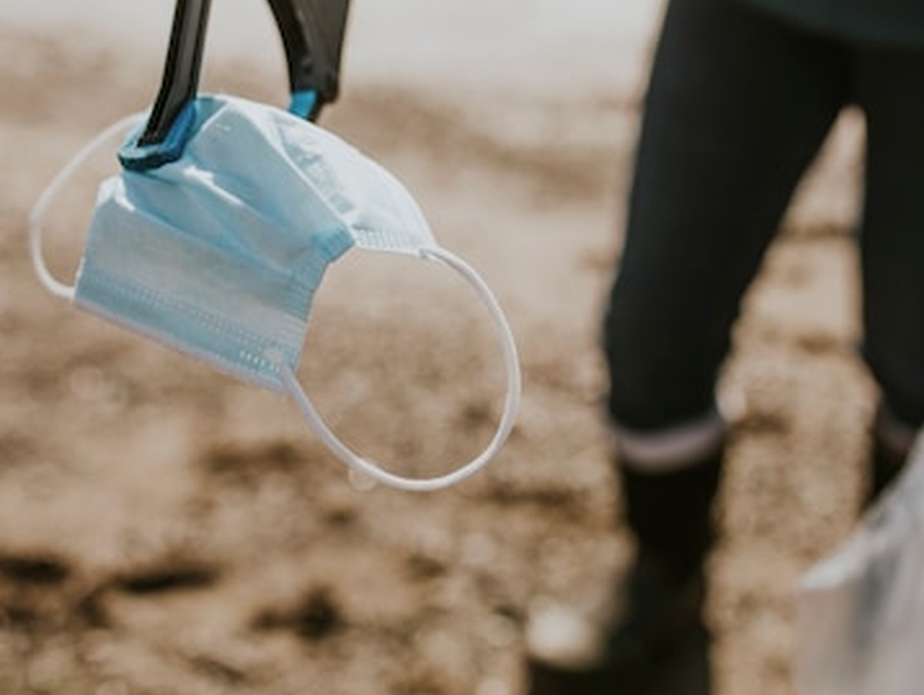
estimated 3D distance, the black pants located at 754,171 to the face mask located at 249,246 (cm):
63.5
lens-to-black grabber jaw located at 292,6 distance (cm):
82.1
